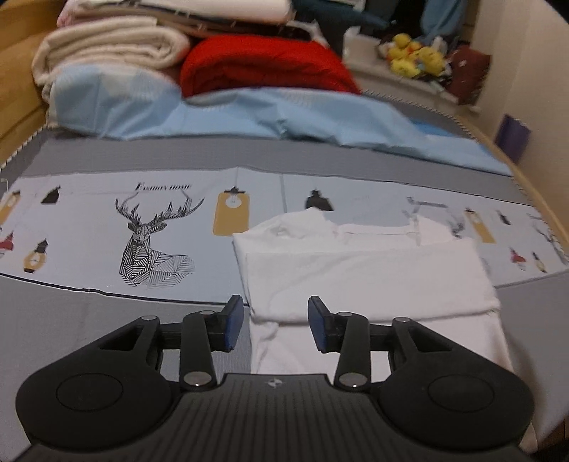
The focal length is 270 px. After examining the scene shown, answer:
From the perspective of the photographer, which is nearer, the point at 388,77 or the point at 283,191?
the point at 283,191

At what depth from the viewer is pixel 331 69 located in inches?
25.20

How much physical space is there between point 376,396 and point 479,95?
1.779 metres

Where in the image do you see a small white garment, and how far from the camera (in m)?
(363, 270), 0.410 m

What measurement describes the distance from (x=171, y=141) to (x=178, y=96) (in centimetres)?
17.1

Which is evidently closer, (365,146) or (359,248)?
(359,248)

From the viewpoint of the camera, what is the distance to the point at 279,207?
0.497 m

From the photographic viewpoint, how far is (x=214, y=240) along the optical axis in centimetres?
42.5

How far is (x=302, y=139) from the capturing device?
697 millimetres

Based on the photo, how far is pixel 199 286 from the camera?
0.364 metres

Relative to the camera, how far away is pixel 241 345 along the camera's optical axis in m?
0.313

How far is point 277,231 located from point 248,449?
401mm

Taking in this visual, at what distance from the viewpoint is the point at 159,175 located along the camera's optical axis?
52.8 cm

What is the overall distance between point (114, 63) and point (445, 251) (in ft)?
3.240

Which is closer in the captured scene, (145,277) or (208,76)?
(145,277)

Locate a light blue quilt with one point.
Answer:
(285, 117)

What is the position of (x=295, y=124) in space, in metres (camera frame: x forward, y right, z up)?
(0.667, 0.051, 0.305)

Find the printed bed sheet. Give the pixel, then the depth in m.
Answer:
(107, 227), 0.411 m

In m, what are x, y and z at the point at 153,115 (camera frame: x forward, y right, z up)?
(0.636, -0.349, 0.346)

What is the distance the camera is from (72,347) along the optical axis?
26.2 cm

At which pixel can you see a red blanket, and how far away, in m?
(267, 68), 0.621 m
